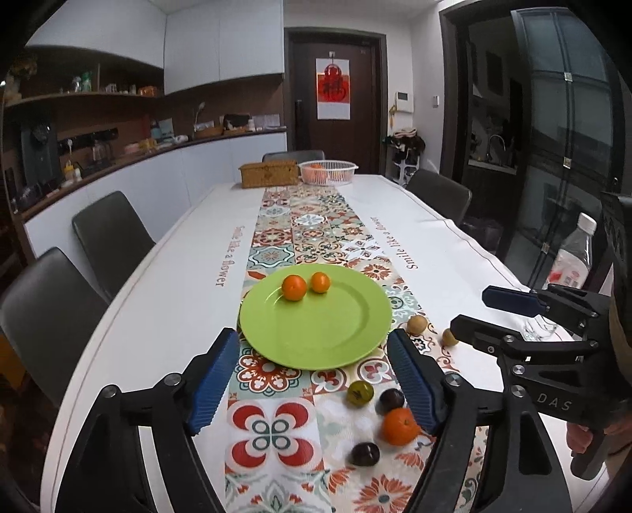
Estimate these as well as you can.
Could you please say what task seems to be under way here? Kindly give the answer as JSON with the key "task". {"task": "picking up small fruit-like items from the table with grippers, perhaps to gather them together"}
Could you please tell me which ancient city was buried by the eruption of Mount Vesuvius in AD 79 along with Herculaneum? Pompeii
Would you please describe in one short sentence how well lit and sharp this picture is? The room is brightly and evenly lit, and the tabletop looks reasonably sharp.
Tell me if the wicker box at pixel (269, 174) is beyond 2 feet from the camera. Yes
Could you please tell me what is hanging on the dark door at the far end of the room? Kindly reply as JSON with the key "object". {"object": "a red and white paper decoration with a large black character on it"}
Give the depth of the point at (447, 95) relative to the camera. Looks like 4.4 feet.
Check if the white basket at pixel (328, 172) is closer to camera than the green plate at pixel (316, 332). No
the point at (448, 175) or the point at (175, 245) nearer to camera The point at (175, 245) is closest.
